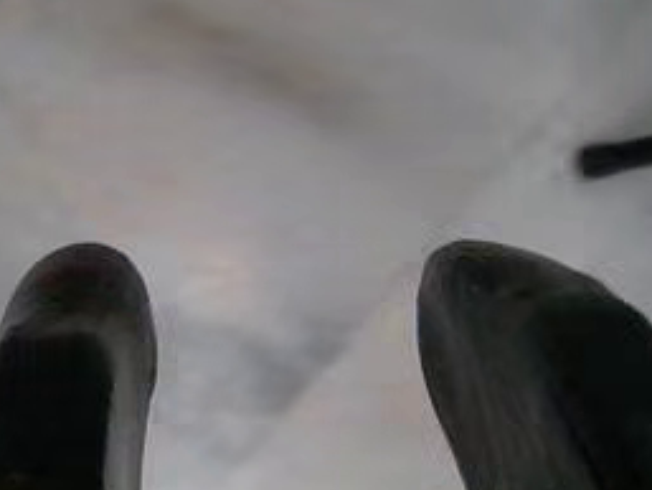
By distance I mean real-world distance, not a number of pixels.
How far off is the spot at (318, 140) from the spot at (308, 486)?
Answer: 23.1 centimetres
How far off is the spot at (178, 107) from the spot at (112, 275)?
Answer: 60.7 centimetres
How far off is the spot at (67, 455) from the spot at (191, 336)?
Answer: 59.9 centimetres
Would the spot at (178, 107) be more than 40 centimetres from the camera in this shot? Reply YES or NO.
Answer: YES
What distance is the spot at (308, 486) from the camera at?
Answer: 65.5 centimetres
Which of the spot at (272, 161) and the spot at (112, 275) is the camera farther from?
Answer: The spot at (272, 161)
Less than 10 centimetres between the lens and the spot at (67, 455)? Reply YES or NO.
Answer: YES
